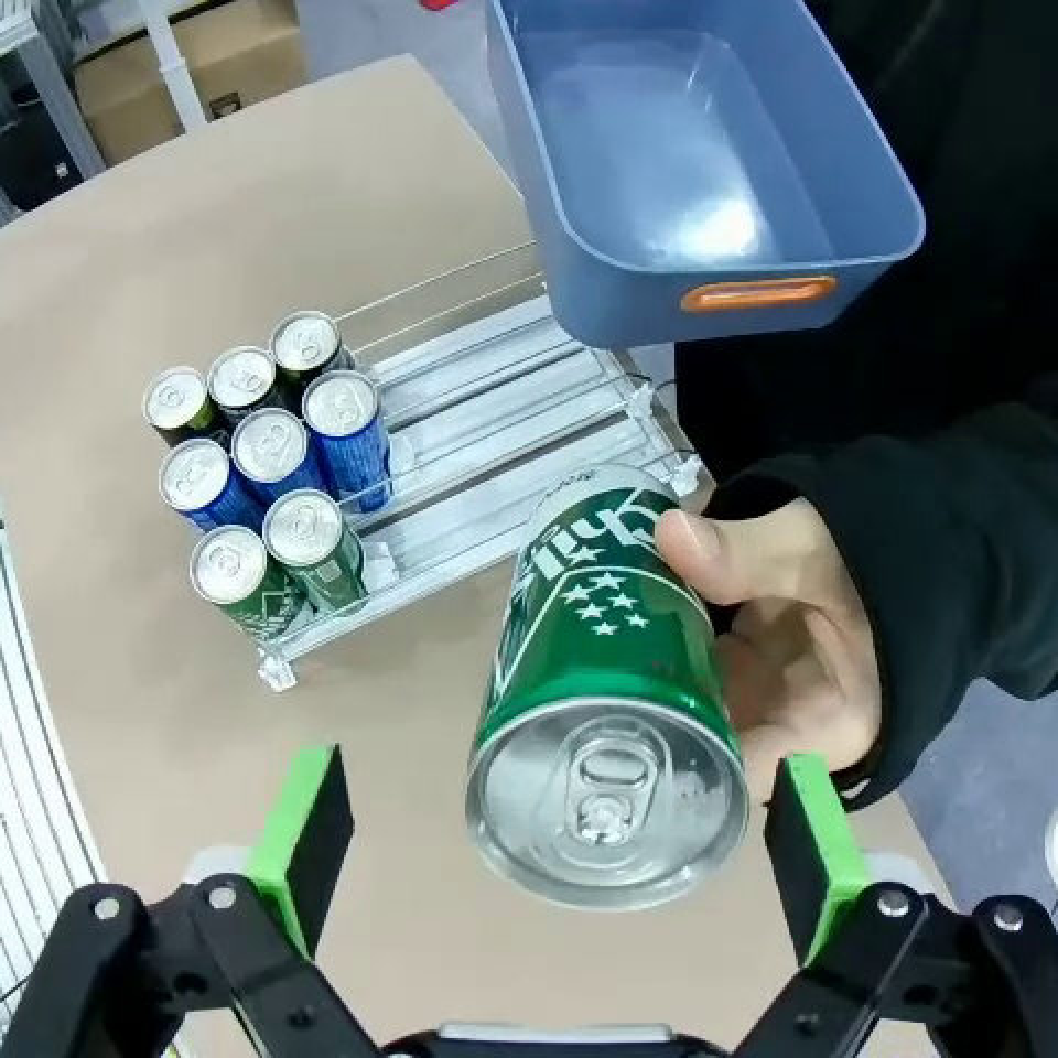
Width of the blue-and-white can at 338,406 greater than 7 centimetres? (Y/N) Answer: N
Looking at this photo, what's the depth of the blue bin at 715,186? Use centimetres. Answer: 46.2 centimetres
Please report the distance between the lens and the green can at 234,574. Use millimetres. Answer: 474 millimetres
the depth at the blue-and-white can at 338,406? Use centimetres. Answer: 51.7 centimetres
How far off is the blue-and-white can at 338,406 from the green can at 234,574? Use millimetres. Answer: 132 millimetres
